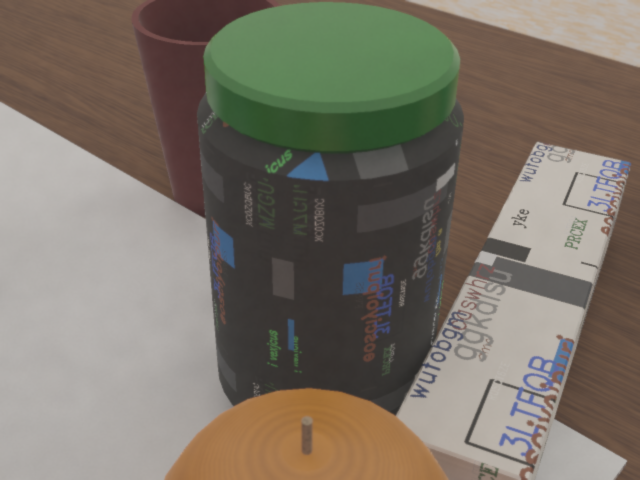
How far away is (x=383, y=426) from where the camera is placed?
0.207 metres

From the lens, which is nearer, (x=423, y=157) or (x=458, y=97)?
(x=423, y=157)

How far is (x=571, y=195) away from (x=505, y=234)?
0.142 ft

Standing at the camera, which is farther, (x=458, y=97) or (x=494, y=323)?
(x=458, y=97)

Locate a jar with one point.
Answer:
[328, 197]

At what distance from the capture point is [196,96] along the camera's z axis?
0.356 metres

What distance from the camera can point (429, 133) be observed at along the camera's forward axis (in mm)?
231

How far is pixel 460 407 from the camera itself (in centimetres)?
25.6

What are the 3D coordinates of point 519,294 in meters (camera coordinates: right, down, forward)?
(0.071, 0.019, 0.299)

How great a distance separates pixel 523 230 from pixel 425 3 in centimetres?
293.5

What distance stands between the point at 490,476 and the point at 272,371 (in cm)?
7.4

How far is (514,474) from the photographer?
0.775 ft

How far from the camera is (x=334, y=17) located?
10.12 inches

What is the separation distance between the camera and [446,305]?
35.2 centimetres

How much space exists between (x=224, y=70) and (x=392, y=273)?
7.4 centimetres

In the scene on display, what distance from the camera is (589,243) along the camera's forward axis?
0.324 metres

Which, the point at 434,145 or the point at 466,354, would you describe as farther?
the point at 466,354

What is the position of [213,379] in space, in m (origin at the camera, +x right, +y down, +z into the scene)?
(-0.040, 0.052, 0.313)
